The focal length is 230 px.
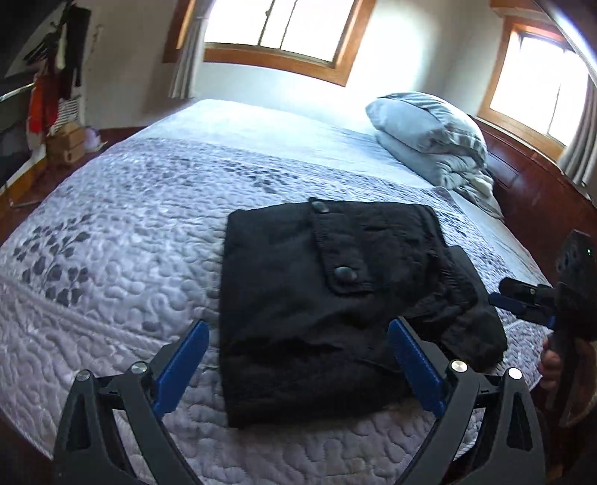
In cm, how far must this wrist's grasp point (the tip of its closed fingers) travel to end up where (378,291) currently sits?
5.8

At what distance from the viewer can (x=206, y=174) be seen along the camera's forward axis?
1.207ft

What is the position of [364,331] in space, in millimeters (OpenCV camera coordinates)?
(42, 50, 136)

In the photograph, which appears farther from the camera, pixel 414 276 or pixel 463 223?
pixel 463 223

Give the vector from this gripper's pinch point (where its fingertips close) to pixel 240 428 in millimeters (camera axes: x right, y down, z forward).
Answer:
(-43, 96, 0)

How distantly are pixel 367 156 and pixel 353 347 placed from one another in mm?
882

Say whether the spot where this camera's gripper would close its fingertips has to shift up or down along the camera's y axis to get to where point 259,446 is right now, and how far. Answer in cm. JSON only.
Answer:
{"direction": "down", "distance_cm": 10.8}

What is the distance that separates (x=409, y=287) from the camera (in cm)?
14.9

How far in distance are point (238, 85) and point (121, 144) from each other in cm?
145.2

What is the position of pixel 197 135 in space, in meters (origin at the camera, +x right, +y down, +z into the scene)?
(-0.295, -0.347, 0.564)

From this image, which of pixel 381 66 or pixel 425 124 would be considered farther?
pixel 381 66

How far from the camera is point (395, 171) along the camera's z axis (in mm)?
764

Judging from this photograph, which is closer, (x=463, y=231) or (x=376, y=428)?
(x=376, y=428)

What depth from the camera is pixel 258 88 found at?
1.463 m

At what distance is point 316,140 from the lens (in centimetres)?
80.6

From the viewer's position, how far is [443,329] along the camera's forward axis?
13.7 centimetres

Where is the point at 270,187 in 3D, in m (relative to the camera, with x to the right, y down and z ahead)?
(-0.047, -0.113, 0.383)

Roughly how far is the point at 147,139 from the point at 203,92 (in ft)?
4.652

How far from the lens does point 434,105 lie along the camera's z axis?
31.94 inches

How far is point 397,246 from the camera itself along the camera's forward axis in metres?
0.165

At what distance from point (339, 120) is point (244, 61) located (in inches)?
37.27

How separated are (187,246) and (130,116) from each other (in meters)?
2.172

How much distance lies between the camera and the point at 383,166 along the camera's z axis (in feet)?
2.527

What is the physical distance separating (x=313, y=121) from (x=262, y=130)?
529mm

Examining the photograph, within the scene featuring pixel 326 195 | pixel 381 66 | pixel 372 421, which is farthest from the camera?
pixel 381 66

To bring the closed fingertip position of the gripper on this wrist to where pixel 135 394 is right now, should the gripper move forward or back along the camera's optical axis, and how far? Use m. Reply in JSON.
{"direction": "back", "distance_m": 0.082}

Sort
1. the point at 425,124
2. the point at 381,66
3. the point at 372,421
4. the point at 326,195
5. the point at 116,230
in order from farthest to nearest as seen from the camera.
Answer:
the point at 381,66
the point at 425,124
the point at 326,195
the point at 116,230
the point at 372,421
